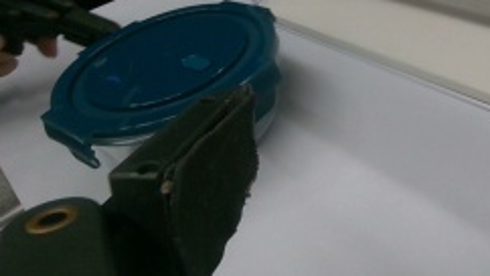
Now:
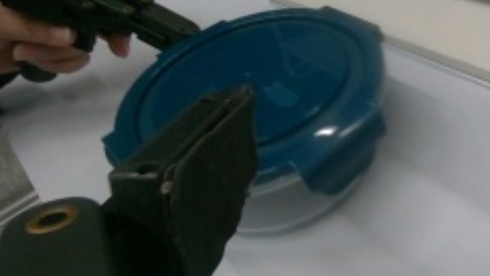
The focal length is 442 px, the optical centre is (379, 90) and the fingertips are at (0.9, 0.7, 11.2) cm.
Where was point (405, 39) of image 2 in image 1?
[392, 56]
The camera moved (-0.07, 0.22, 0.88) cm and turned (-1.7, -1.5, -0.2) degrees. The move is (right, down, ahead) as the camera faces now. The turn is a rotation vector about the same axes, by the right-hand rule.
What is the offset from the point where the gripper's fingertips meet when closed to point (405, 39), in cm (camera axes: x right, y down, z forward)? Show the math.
Same point in image 1: (392, 56)
Lens distortion: small
Corrected for the turn = (392, 56) rotated by (1.7, 1.5, 0.2) degrees = (404, 43)
Parallax in y = 43 − 39 = 4 px, too small to triangulate
Estimated depth ≈ 34.7 cm
Right of the camera = (x − centre x) × depth ÷ focal length = (405 − 379) × 34.7 ÷ 442 = 2.0 cm
Down from the camera = (y − centre y) × depth ÷ focal length = (39 − 90) × 34.7 ÷ 442 = -4.0 cm
Offset = (right, down, depth) − fingertips = (2.0, -4.0, 34.7) − (0.9, 0.7, 11.2) = (1.1, -4.7, 23.5) cm
Between the fingers? no
